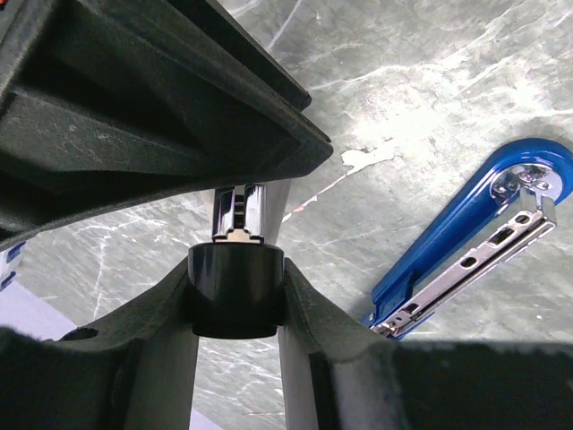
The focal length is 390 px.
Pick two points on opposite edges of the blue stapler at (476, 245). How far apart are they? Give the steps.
Real span ≈ 3.9 cm
Endpoints: (440, 213), (497, 264)
Span in the image = sqrt((497 - 440)^2 + (264 - 213)^2) = 76 px
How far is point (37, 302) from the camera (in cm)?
61.0
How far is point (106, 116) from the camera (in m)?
0.09
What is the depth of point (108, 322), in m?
0.08
